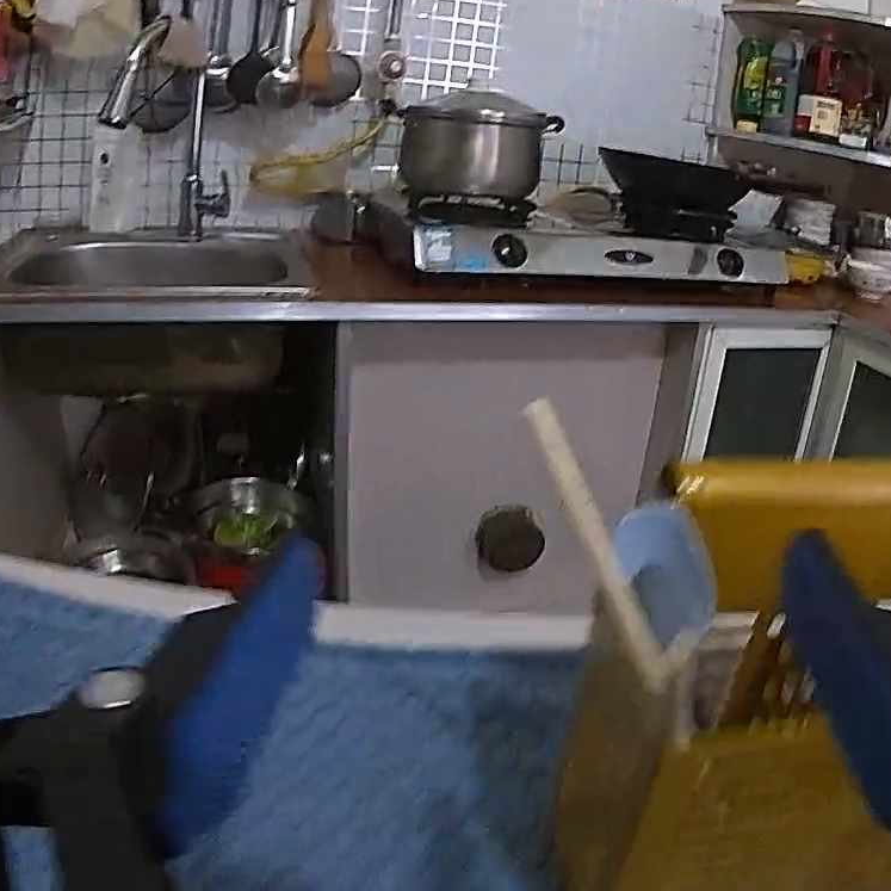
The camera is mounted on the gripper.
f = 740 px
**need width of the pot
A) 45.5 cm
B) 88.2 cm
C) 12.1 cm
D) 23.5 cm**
D

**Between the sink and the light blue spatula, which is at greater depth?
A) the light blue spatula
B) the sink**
B

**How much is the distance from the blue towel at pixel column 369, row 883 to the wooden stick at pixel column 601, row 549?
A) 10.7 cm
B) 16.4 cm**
B

